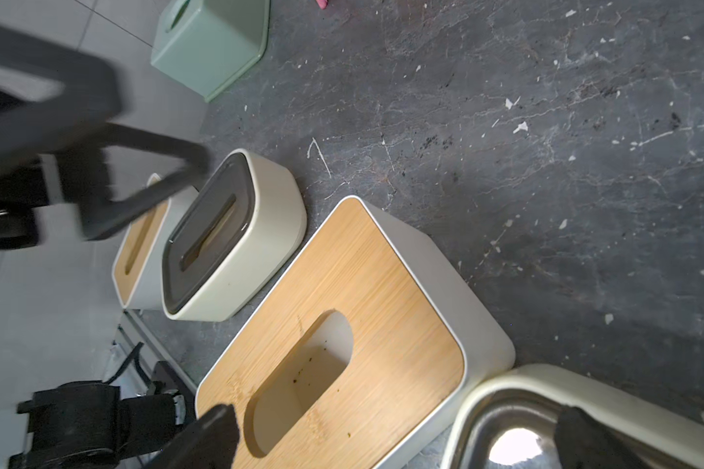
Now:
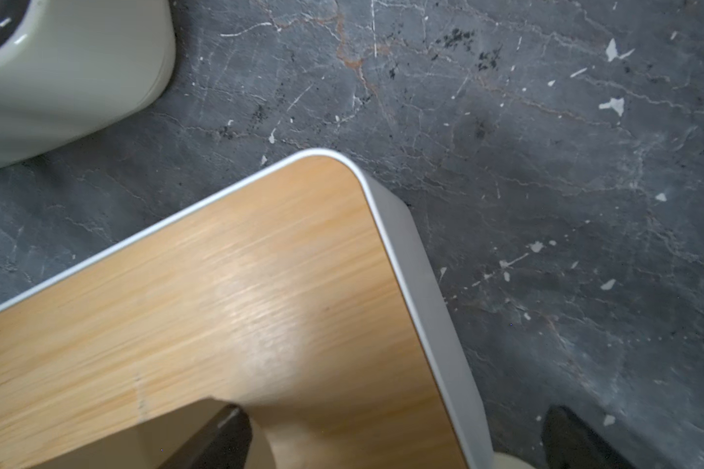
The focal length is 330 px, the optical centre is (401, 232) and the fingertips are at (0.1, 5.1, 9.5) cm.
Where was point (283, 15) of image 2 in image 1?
[349, 175]
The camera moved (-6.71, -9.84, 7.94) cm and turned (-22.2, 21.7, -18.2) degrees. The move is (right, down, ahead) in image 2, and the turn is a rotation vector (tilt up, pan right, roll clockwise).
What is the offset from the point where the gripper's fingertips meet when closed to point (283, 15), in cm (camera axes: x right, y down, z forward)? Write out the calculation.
Match in image 1: (349, 175)
Lens distortion: small, but non-square pixels can throw off triangulation
Depth by eye ≈ 18.6 cm
Right of the camera ≈ -6.6 cm
Down from the camera ≈ -11.4 cm
From the fingertips = (right, down, depth) − fingertips = (-6.6, -11.4, 18.6) − (0.1, 5.1, 9.5) = (-6.7, -16.5, 9.1) cm
Between the fingers? no
